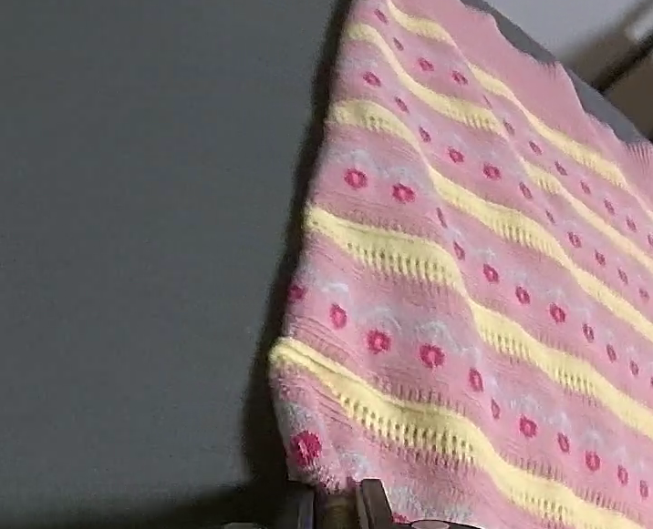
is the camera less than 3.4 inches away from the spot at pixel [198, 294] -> No
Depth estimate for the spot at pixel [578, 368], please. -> 230 millimeters
